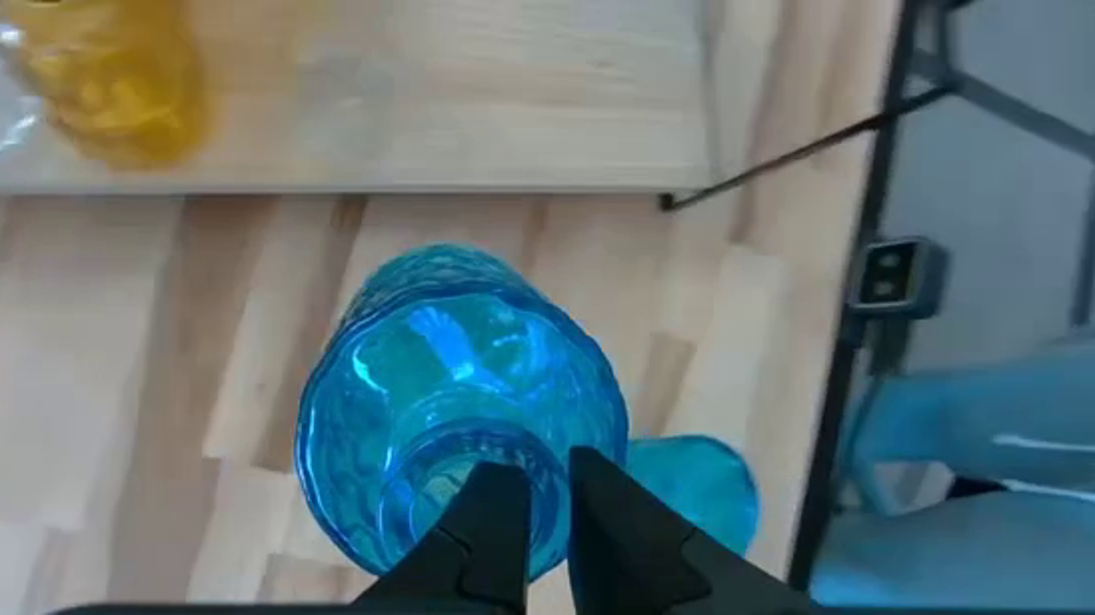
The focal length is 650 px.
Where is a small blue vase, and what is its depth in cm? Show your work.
Pixel: (460, 380)
Edge pixels: (368, 570), (543, 295)
Apparent size = √((543 − 368)² + (570 − 295)²) = 326 px
Real size ≈ 5.9 cm
Depth = focal length × real size ÷ apparent size = 650 × 5.9 ÷ 326 = 11.8 cm
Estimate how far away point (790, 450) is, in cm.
42.3
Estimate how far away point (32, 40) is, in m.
0.184
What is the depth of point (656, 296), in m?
0.397
